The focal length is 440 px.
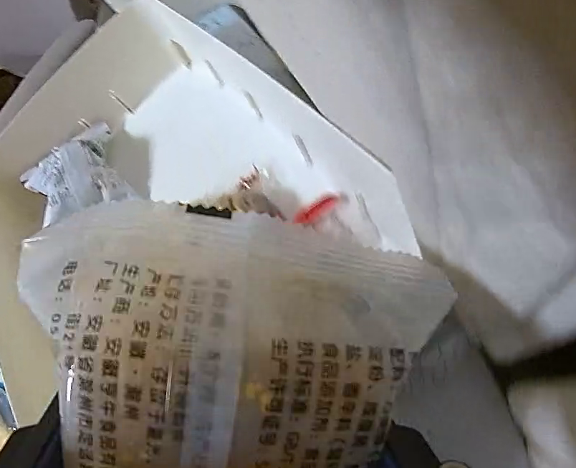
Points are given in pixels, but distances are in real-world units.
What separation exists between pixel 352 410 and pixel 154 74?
0.372m

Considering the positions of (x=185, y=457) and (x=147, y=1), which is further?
(x=147, y=1)

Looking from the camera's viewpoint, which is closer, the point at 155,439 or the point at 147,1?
the point at 155,439

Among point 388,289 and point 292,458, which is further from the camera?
point 388,289

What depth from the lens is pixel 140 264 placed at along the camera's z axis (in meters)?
0.083

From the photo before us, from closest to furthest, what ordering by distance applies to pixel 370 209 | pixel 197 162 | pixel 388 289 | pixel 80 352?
pixel 80 352, pixel 388 289, pixel 370 209, pixel 197 162

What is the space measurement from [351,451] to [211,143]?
29.4cm

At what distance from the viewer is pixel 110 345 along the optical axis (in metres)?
0.074

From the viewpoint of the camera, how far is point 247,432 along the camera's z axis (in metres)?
0.078

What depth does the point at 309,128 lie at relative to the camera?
24.4 centimetres

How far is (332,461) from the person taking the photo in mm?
82

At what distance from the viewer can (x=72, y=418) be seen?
0.242 ft

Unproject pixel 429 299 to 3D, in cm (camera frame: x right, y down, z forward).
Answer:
(3.7, 1.6, 11.1)

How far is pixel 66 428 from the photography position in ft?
0.245

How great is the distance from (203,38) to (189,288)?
0.847ft

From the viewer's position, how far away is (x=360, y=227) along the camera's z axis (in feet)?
0.891

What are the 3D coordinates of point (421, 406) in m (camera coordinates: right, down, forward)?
(0.078, 0.093, 0.226)

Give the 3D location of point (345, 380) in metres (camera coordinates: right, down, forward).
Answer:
(0.012, 0.028, 0.081)

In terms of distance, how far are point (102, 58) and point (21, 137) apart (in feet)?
0.330

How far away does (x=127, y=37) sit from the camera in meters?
0.337

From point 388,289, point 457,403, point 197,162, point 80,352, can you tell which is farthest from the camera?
point 197,162

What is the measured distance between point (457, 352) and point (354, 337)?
0.172m
